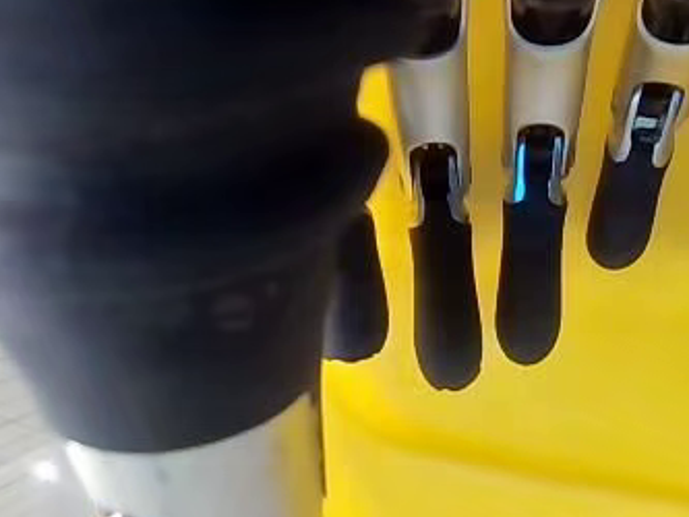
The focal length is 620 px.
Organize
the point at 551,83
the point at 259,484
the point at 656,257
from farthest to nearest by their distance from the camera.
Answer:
the point at 656,257
the point at 551,83
the point at 259,484

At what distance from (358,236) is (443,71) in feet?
0.104

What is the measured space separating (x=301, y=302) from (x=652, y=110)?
8.2 centimetres

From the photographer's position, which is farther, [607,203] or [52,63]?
[607,203]

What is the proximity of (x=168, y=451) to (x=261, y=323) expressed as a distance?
1.6 centimetres

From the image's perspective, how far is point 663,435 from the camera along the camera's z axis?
0.543 feet

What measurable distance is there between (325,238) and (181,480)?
2.9 cm

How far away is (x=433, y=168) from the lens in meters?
0.120

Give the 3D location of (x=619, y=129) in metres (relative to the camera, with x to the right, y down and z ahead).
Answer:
(0.052, -0.025, 0.116)

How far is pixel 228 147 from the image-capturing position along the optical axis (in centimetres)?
5.4

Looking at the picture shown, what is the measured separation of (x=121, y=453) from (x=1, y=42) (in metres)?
0.038

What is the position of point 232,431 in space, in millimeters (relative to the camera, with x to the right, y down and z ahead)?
(-11, 18, 64)

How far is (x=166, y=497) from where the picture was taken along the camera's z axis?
66 millimetres

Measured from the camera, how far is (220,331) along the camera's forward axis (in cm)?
5.9

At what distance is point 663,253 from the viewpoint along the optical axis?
0.509 feet

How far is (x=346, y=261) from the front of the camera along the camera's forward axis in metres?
0.114

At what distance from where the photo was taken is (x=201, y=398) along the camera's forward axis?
0.062m

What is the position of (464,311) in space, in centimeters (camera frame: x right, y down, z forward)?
(2.5, 1.1, 12.9)

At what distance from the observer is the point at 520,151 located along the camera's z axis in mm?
113

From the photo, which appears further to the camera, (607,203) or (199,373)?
(607,203)

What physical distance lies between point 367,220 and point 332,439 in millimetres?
83

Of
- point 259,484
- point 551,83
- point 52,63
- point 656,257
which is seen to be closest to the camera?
point 52,63

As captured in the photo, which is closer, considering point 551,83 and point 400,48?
point 400,48
